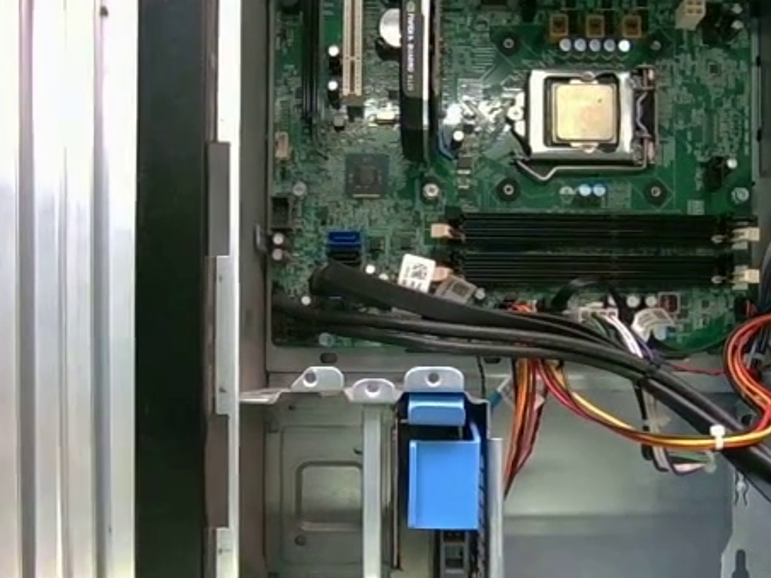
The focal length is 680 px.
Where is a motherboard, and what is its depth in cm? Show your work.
Pixel: (505, 127)
Edge pixels: (272, 151), (751, 151)
Apparent size = 751 - 272 = 479 px
Actual size ≈ 24.2 cm
Distance from the camera = focal length · actual size / apparent size = 680 · 24.2 / 479 = 34.4 cm
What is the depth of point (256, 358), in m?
0.32
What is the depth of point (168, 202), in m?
0.18
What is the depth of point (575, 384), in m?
0.35
